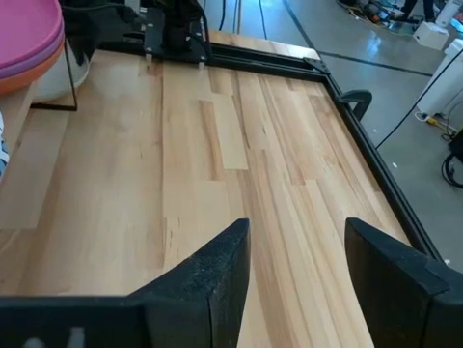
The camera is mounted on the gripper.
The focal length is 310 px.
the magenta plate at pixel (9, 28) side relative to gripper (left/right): left
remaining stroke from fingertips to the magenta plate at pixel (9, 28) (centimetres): 21
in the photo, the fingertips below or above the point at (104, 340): above
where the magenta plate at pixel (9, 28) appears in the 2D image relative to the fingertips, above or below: above
